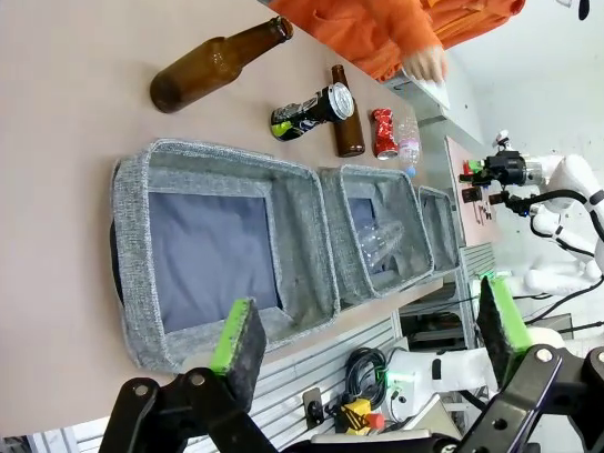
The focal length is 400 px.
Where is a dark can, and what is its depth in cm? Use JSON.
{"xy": [332, 103], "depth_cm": 56.6}
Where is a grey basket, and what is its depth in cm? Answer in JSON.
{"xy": [199, 172], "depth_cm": 46.7}
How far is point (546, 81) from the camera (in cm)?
326.5
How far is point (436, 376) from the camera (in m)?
0.965
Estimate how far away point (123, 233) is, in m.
0.329
